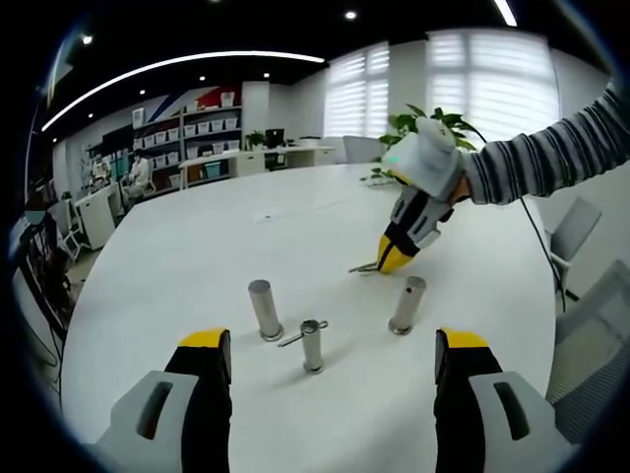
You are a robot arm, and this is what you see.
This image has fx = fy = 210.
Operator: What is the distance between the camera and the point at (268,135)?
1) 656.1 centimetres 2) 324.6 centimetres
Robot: 2) 324.6 centimetres
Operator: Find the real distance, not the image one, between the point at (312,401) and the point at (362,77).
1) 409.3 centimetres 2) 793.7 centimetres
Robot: 1) 409.3 centimetres
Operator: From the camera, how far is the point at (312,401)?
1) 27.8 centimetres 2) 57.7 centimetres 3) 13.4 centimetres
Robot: 3) 13.4 centimetres
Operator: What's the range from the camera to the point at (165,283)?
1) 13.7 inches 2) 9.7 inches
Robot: 2) 9.7 inches
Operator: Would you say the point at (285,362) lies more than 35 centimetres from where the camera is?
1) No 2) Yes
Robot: 1) No
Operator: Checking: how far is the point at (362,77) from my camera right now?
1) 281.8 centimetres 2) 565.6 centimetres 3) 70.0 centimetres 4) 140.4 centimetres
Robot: 1) 281.8 centimetres
